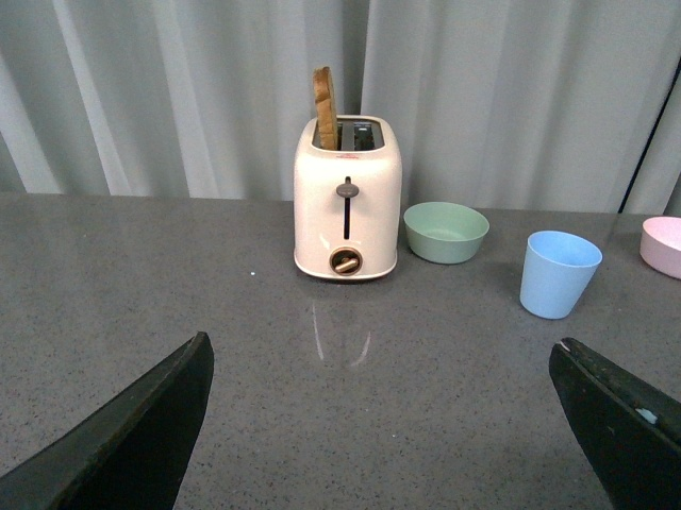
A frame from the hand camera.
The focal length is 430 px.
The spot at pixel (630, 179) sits 29 inches from the camera.
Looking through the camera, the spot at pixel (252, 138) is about 29 inches away.
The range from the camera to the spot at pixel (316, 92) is 19 inches.
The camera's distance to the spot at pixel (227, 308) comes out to 20 inches.
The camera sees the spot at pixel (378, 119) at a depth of 25 inches.
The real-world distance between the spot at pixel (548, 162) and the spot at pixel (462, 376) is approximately 19 inches.
